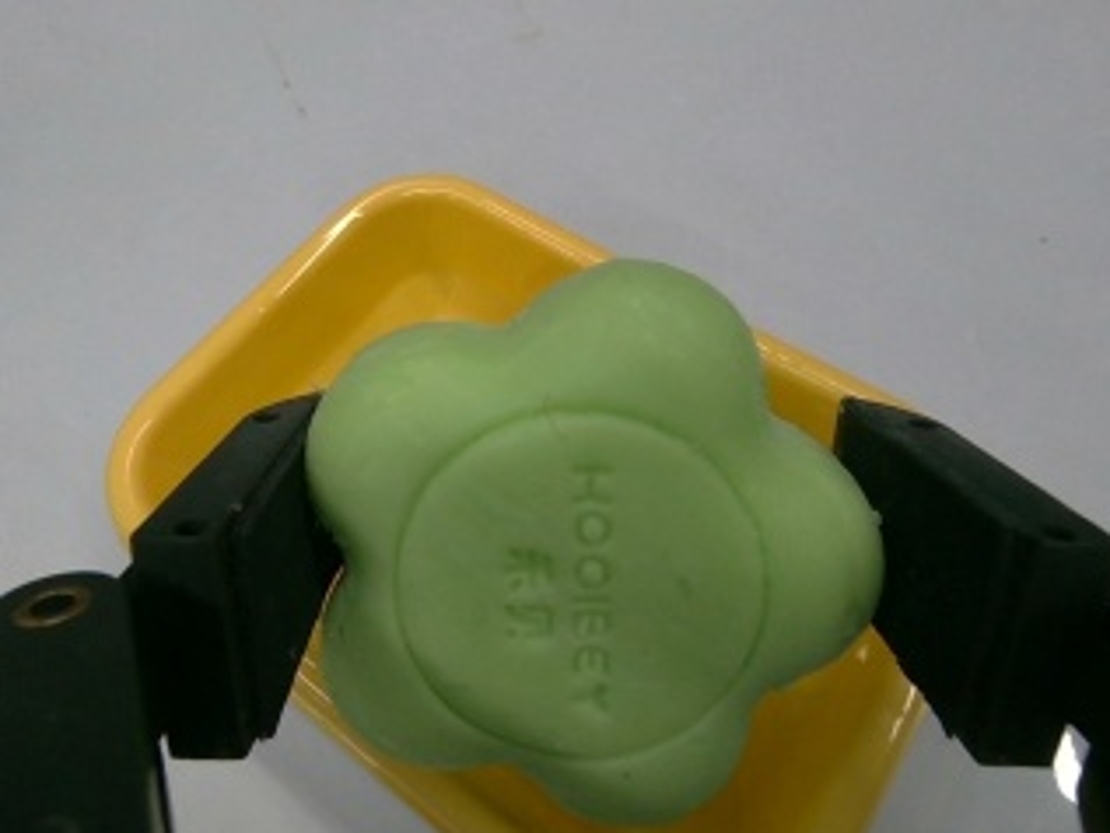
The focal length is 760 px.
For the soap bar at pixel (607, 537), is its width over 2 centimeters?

yes

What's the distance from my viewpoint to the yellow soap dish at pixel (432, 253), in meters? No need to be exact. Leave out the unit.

0.16

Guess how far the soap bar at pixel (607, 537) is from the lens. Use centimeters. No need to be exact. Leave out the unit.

7

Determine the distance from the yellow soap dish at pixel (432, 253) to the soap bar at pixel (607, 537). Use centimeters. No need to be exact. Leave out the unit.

11

